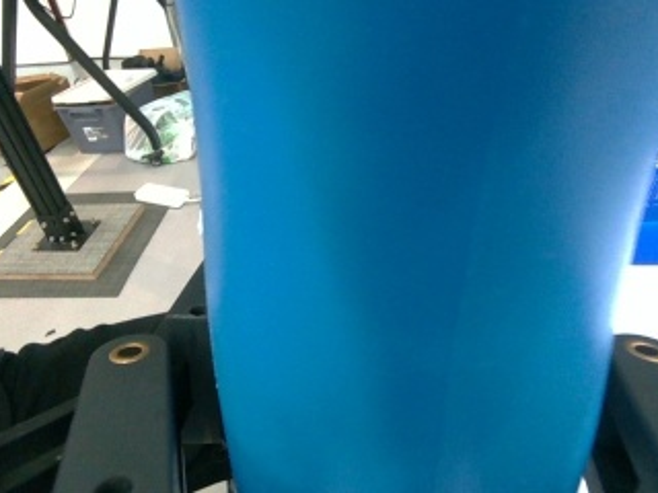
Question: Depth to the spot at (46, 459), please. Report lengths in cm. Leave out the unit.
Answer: 6.9

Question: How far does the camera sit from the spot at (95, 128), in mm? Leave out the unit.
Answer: 2166

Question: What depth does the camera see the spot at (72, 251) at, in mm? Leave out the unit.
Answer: 1569

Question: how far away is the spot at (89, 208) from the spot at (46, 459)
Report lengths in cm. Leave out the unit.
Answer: 197.6

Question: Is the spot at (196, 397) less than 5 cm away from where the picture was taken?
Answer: No

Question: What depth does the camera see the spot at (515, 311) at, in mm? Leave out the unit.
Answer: 50

